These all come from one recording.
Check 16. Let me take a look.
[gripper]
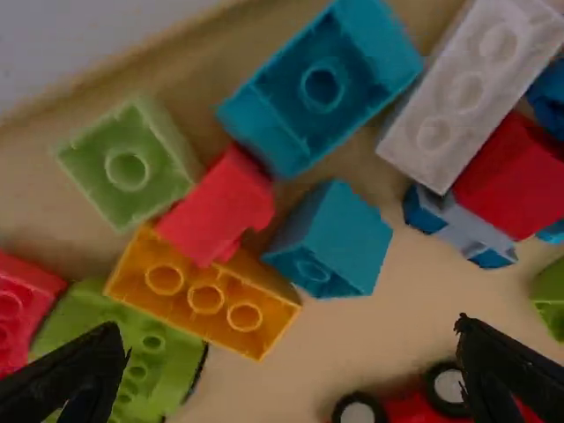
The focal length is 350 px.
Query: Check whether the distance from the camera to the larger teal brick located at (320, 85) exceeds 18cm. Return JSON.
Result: {"answer": false}
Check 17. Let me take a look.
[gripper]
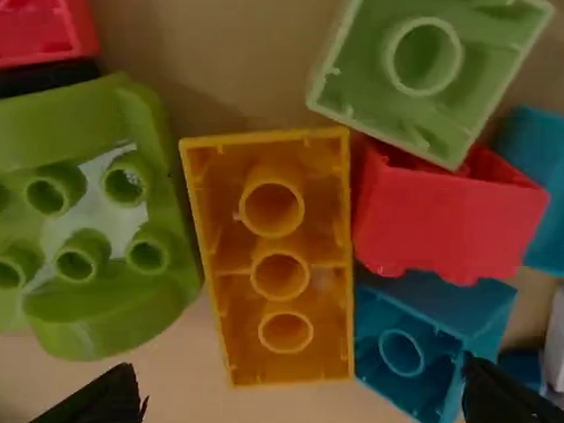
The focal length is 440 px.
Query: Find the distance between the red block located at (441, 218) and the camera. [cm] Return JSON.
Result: {"answer_cm": 8.2}
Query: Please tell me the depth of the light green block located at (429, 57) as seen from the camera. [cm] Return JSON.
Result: {"answer_cm": 8.3}
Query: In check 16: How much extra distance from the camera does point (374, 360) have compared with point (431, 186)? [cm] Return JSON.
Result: {"answer_cm": 4.9}
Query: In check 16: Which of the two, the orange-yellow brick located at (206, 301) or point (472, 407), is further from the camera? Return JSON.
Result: {"answer": "orange-yellow brick located at (206, 301)"}
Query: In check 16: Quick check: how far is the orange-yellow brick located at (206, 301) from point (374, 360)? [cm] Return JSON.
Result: {"answer_cm": 9.4}
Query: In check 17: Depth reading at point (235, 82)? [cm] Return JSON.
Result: {"answer_cm": 10.1}
